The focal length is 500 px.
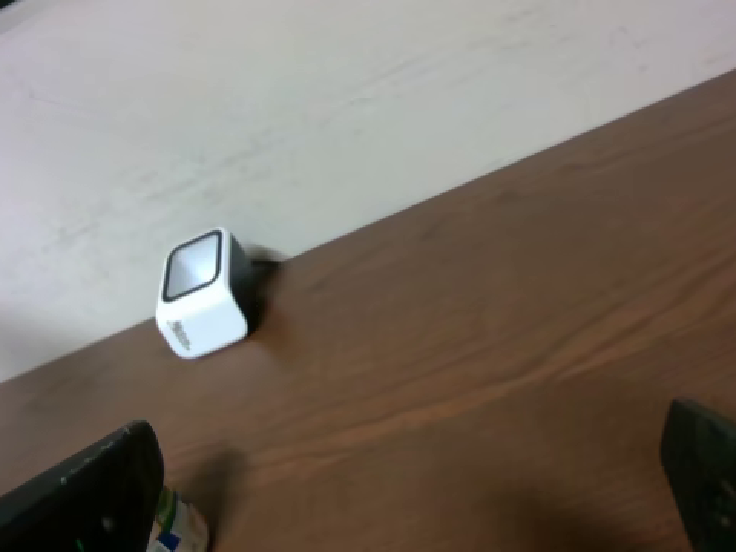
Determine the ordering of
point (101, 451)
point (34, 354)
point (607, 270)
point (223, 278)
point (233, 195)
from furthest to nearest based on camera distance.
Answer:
point (34, 354), point (233, 195), point (223, 278), point (607, 270), point (101, 451)

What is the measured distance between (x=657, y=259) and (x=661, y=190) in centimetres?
9.6

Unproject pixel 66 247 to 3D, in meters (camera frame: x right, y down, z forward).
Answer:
(-0.378, -0.036, 0.647)

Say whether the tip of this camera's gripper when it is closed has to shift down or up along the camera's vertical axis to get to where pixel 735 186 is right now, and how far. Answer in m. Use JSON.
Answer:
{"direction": "up", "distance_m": 0.104}

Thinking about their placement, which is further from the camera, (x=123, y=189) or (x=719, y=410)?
(x=123, y=189)

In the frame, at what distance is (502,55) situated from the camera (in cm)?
51.7

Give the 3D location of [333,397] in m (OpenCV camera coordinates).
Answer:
(-0.026, 0.094, 0.385)

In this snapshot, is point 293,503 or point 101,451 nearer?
point 101,451

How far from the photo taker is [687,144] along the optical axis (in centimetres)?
44.3

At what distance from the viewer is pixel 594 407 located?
0.890 ft

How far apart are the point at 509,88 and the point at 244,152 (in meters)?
0.305

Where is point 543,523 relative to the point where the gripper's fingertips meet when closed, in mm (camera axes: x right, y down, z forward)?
(79, 85, 140)

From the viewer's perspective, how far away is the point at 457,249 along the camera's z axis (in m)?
0.476

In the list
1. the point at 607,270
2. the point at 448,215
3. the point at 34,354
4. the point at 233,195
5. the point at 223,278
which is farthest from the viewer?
the point at 34,354

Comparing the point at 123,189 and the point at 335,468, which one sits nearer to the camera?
the point at 335,468

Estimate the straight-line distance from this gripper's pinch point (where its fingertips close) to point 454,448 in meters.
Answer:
0.217

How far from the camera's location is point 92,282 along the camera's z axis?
67.4 cm

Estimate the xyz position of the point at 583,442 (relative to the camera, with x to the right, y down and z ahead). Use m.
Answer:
(0.115, 0.089, 0.258)

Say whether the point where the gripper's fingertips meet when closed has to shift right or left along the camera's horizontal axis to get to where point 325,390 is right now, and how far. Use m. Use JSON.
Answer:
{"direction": "left", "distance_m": 0.038}

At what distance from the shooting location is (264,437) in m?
0.384

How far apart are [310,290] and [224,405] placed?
15.4cm

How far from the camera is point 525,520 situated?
0.789ft

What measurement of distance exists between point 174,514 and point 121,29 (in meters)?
0.464

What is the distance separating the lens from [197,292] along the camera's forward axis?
0.502m

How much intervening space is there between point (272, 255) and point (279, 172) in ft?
0.369

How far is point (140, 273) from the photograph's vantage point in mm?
664

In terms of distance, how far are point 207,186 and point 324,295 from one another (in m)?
0.205
